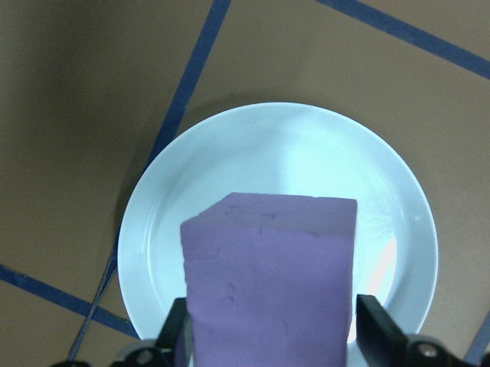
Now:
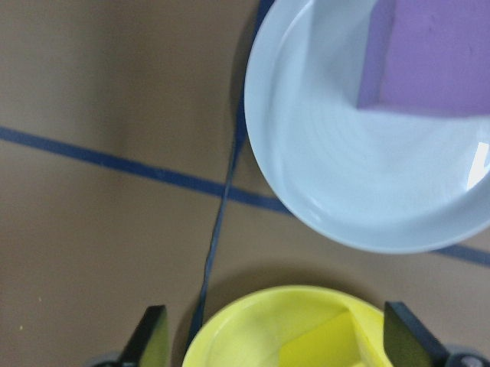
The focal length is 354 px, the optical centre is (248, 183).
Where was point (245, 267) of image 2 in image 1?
out of view
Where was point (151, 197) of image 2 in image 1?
[7, 303]
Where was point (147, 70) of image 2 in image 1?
[25, 166]
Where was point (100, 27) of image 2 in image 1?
out of view
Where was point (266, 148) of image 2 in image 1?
[140, 277]
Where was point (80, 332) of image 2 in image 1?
out of view
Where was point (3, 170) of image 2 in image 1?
out of view
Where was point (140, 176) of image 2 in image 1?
out of view
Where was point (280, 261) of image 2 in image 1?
out of view
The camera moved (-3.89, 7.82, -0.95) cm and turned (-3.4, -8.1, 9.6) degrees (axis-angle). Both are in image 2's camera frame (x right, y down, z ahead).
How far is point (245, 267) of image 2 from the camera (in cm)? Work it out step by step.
Same point in image 1: out of view, so can't triangulate
Depth ≈ 27.0 cm
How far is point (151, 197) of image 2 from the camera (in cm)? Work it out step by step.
Same point in image 1: (7, 303)
Lens distortion: small
Without the rotation = (7, 303) rotated by (3.4, 8.1, -9.6) degrees = (97, 303)
Shift in y = 303 - 197 = 106 px
Pixels from centre = 303 - 183 = 120 px
Depth = (focal length · move down - pixels from centre · move ahead) / shift = (354 · 7.82 - 120 · (-0.95)) / 106 = (2768.28 - (-114)) / 106 = 2882.28 / 106 = 27.2 cm
